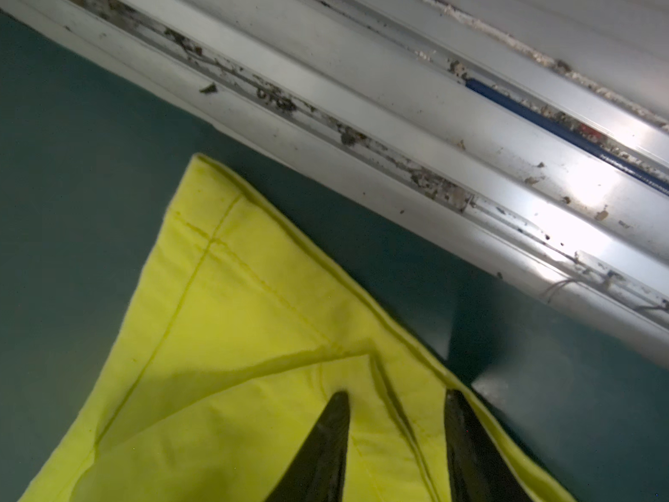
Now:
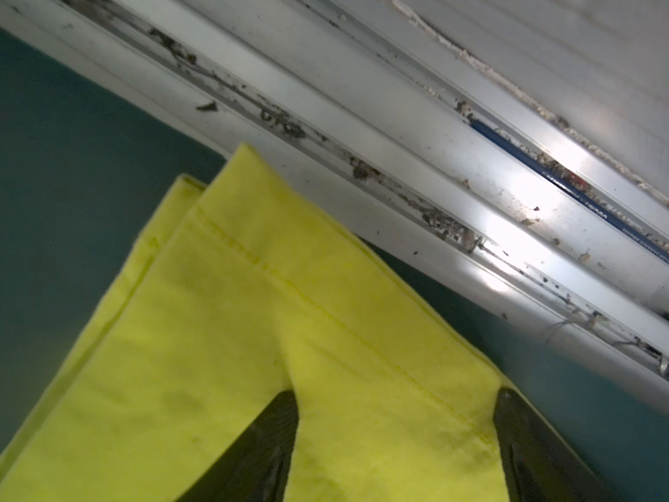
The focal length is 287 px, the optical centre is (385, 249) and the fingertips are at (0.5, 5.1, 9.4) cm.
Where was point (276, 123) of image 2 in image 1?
[270, 99]
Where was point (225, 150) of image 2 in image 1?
[225, 127]
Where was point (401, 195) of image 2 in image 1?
[389, 157]
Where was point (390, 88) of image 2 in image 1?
[380, 57]
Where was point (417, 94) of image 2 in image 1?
[408, 59]
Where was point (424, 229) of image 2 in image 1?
[412, 190]
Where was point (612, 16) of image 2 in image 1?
out of view
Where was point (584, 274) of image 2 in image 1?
[602, 235]
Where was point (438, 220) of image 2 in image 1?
[427, 180]
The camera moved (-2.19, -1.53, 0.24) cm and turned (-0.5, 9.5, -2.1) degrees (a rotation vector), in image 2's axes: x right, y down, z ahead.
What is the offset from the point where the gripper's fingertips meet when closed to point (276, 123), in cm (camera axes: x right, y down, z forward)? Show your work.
Match in image 1: (270, 99)
Lens distortion: small
Corrected for the turn = (270, 99) rotated by (0.5, -9.5, 2.1) degrees = (216, 77)
Disparity in x = 216 - 276 = -60 px
Pixels from centre = 216 - 385 = -169 px
Depth = (focal length * move right - pixels from centre * move ahead) / disparity = (287 * (-2.19) - (-169) * 0.24) / (-60) = (-628.53 - (-40.56)) / (-60) = -587.97 / (-60) = 9.8 cm
Right of the camera ~ -3.7 cm
Down from the camera ~ -4.0 cm
From the fingertips = (right, down, depth) - fingertips = (-3.7, -4.0, 9.8) - (0.5, 5.1, 9.4) = (-4.2, -9.1, 0.4) cm
Between the fingers? no
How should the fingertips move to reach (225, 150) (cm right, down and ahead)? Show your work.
Match in image 1: (225, 127)
Lens distortion: small
Corrected for the turn = (225, 127) rotated by (0.5, -9.5, 2.1) degrees = (160, 102)
Disparity in x = 160 - 225 = -65 px
Pixels from centre = 160 - 385 = -225 px
Depth = (focal length * move right - pixels from centre * move ahead) / disparity = (287 * (-2.19) - (-225) * 0.24) / (-65) = (-628.53 - (-54)) / (-65) = -574.53 / (-65) = 8.8 cm
Right of the camera ~ -5.0 cm
Down from the camera ~ -2.9 cm
From the fingertips = (right, down, depth) - fingertips = (-5.0, -2.9, 8.8) - (0.5, 5.1, 9.4) = (-5.5, -8.0, -0.6) cm
Between the fingers? no
